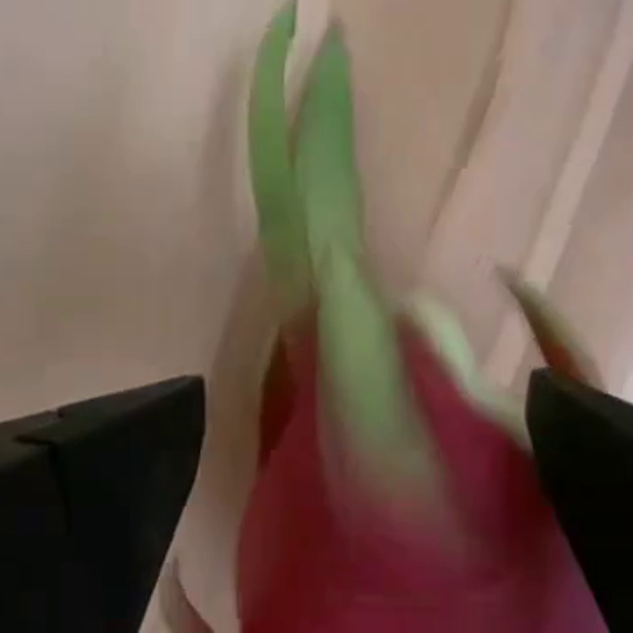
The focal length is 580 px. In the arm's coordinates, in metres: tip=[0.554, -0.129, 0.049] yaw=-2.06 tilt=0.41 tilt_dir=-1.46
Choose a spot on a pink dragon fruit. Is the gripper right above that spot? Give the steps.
Pink dragon fruit: at (414, 475)
Spot straight below the gripper: (279, 368)
Error right in the image ≈ 0.011 m
Error up in the image ≈ -0.011 m
Image right, in the arm's axes = (cos(yaw), sin(yaw)) = (cos(-2.06), sin(-2.06)) = (-0.470, -0.883)
Image up, in the arm's axes = (-sin(yaw), cos(yaw)) = (0.883, -0.470)
Move = error right × image right + error up × image up = 0.011 × (-0.470, -0.883) + (-0.011) × (0.883, -0.470) = (-0.015, -0.005) m
Goal = tip + move = (0.554, -0.129) + (-0.015, -0.005) = (0.539, -0.134) m
Distance to move = √((-0.015)² + (-0.005)²) = 0.016 m
Lined up (within 0.02 m)? 0.016 < 0.02, so yes
